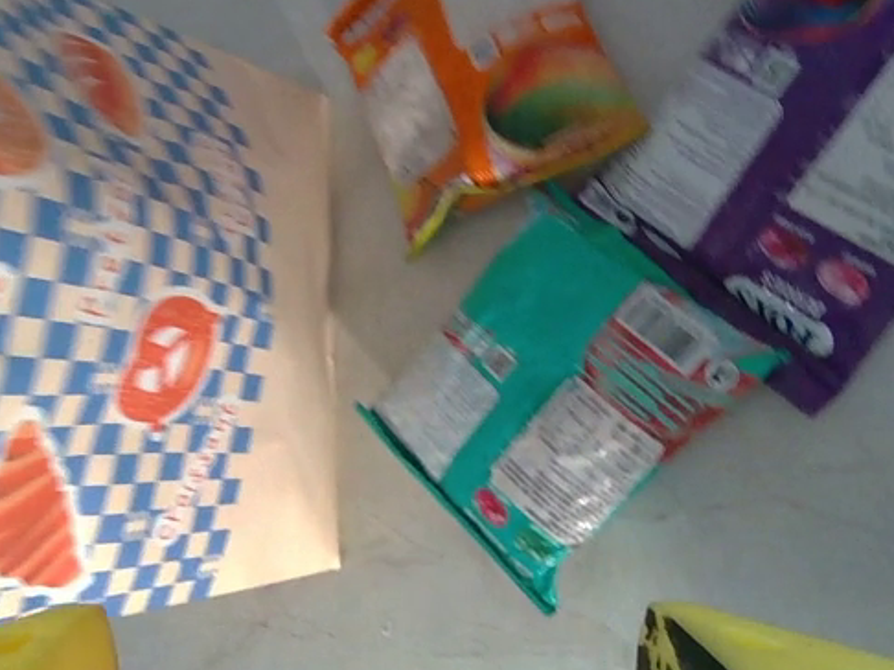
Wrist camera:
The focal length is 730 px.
Question: Should the orange packet at column 492, row 89 go down or up in the frame in order to reach the teal packet at column 578, row 367?
Answer: down

Question: answer left or right: which way must the purple packet at column 795, row 173 move to be horizontally centred in the image?
Answer: left

Question: Which sideways move, left or right, lines the gripper up with the teal packet at column 578, row 367?
Answer: right

